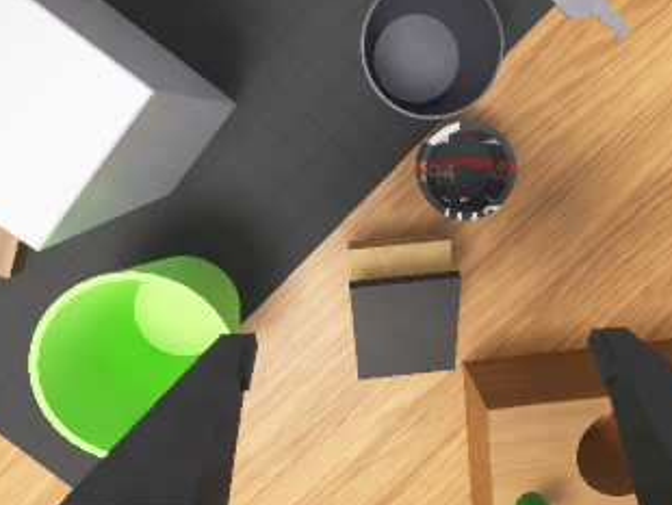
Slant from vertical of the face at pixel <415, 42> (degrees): 90
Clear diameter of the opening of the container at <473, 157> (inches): 1.6
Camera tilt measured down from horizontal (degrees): 76
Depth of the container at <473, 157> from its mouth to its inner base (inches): 1.0
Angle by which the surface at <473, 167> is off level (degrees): 0
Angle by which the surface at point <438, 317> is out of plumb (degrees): 63
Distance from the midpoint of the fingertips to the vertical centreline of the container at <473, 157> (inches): 2.1
